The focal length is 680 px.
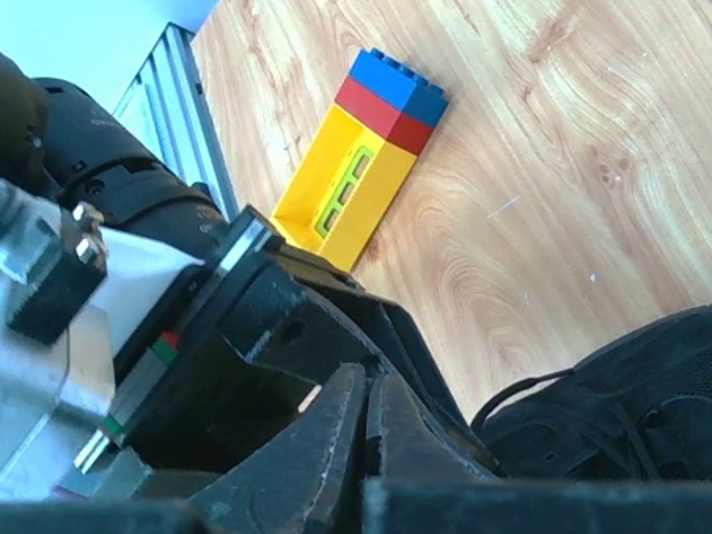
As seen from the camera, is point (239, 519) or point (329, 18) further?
point (329, 18)

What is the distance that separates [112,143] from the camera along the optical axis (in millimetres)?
222

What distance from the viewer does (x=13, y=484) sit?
11.7cm

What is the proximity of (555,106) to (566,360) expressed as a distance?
5.49 inches

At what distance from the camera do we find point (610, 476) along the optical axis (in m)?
0.233

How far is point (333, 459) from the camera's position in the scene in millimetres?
91

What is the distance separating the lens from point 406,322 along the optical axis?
0.245 meters

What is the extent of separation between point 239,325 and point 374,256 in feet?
0.964

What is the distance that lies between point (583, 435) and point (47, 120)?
214 millimetres

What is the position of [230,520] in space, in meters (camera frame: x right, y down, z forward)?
(-0.013, 0.027, 0.072)

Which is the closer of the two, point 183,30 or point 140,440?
point 140,440

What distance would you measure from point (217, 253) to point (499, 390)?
0.772 feet

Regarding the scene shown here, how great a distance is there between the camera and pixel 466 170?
0.408 metres

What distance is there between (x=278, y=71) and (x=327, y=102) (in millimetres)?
79

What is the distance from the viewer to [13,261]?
119mm

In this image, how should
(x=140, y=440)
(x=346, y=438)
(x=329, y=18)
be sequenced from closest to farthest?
(x=346, y=438) < (x=140, y=440) < (x=329, y=18)

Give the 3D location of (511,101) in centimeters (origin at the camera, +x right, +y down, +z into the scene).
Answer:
(9.1, -9.6, 39.1)

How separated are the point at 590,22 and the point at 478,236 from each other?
13.0cm

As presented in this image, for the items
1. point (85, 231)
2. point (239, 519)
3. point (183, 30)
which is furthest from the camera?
point (183, 30)

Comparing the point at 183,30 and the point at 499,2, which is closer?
the point at 499,2

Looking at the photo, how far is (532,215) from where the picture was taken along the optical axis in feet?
1.208

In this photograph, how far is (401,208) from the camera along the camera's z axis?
1.454ft

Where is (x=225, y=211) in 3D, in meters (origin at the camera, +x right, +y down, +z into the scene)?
(-0.112, -0.048, 0.599)
